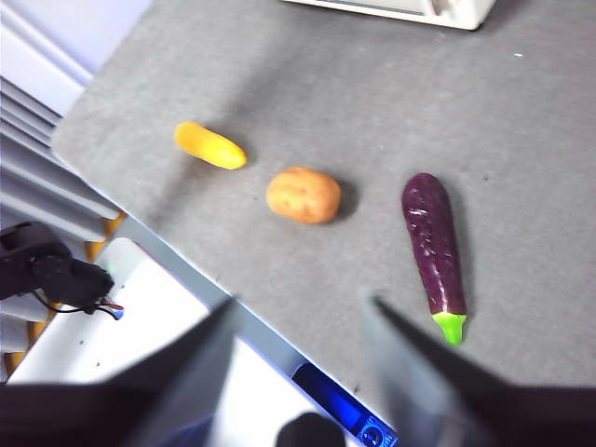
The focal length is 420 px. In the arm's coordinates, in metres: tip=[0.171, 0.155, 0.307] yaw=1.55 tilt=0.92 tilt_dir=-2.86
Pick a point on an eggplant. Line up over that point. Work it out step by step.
Eggplant: at (425, 199)
Where the gripper would land: (425, 398)
Error right in the picture ≈ 0.028 m
Error up in the picture ≈ 0.174 m
Picture right, in the arm's axes = (cos(yaw), sin(yaw)) = (cos(1.55), sin(1.55)) = (0.021, 1.000)
Picture up, in the arm's axes = (-sin(yaw), cos(yaw)) = (-1.000, 0.021)
Move = error right × picture right + error up × picture up = 0.028 × (0.021, 1.000) + 0.174 × (-1.000, 0.021) = (-0.173, 0.032) m
Goal = tip + move = (0.171, 0.155) + (-0.173, 0.032) = (-0.002, 0.187) m
Distance to move = √((-0.173)² + 0.032²) = 0.176 m
Lined up before moving (within 0.02 m)? 0.176 ≥ 0.02, so no
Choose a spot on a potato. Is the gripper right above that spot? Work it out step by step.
Potato: at (303, 195)
Where the gripper would land: (425, 398)
Error right in the picture ≈ -0.096 m
Error up in the picture ≈ 0.202 m
Picture right, in the arm's axes = (cos(yaw), sin(yaw)) = (cos(1.55), sin(1.55)) = (0.021, 1.000)
Picture up, in the arm's axes = (-sin(yaw), cos(yaw)) = (-1.000, 0.021)
Move = error right × picture right + error up × picture up = -0.096 × (0.021, 1.000) + 0.202 × (-1.000, 0.021) = (-0.204, -0.092) m
Goal = tip + move = (0.171, 0.155) + (-0.204, -0.092) = (-0.033, 0.063) m
Distance to move = √((-0.204)² + (-0.092)²) = 0.224 m
Lined up (within 0.02 m)? 0.224 ≥ 0.02, so no
